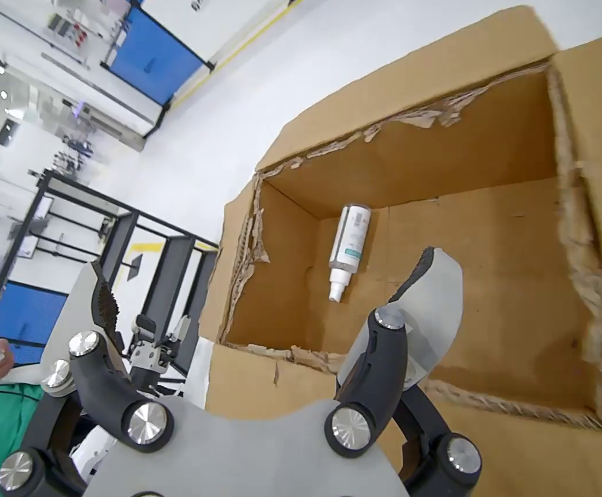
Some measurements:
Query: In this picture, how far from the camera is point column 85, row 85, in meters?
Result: roughly 3.427 meters
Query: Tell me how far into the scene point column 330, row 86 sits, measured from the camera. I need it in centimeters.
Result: roughly 167.6 centimeters
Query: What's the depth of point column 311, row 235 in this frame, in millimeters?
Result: roughly 458 millimeters
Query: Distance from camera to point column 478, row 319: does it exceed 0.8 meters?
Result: no
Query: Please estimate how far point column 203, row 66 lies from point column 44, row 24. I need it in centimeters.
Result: roughly 218.7 centimeters
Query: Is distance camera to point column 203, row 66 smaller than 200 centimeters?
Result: no
